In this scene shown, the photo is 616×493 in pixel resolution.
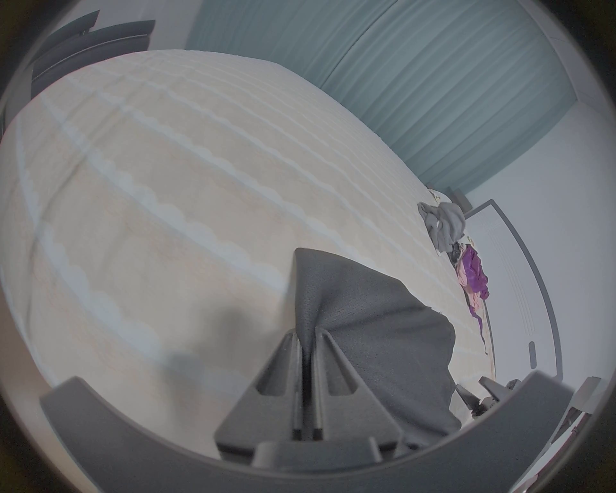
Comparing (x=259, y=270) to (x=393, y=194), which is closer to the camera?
(x=259, y=270)

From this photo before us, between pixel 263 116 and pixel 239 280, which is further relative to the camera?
pixel 263 116

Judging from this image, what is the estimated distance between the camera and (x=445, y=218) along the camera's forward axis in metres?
0.450

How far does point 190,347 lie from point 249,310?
0.144 ft

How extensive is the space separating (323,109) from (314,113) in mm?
137

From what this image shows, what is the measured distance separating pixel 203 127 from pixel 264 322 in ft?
0.734

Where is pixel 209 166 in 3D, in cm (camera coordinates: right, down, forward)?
(-9.5, -7.8, 13.7)

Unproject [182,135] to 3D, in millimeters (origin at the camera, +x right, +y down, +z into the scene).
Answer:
(-135, -120, 132)

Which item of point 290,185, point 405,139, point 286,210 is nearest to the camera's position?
point 286,210

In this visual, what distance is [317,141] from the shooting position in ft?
0.962

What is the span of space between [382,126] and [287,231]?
5.118 feet

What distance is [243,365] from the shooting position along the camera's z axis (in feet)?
0.281

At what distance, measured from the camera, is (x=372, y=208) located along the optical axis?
0.282 metres

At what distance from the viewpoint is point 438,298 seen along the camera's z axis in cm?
29.7

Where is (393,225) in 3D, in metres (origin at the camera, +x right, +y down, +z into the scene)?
(0.169, -0.043, 0.305)

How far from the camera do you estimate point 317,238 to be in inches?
6.72

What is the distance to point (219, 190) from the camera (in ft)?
0.434

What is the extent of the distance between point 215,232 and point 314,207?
11.6cm

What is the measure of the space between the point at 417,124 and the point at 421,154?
0.926ft

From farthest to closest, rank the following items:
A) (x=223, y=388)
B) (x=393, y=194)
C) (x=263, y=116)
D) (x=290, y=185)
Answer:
(x=393, y=194), (x=263, y=116), (x=290, y=185), (x=223, y=388)

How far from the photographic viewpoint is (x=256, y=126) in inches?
8.24

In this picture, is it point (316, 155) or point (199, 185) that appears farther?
point (316, 155)

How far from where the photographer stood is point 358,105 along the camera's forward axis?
42.64 inches
